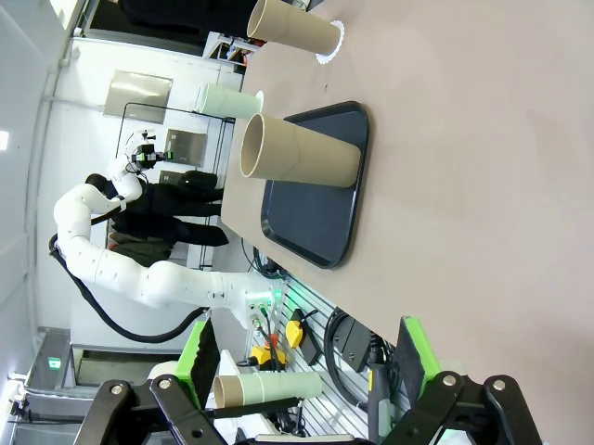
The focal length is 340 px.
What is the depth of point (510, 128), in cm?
26.9
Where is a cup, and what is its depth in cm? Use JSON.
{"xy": [281, 150], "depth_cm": 40.3}
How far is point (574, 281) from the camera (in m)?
0.207
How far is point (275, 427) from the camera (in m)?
0.893
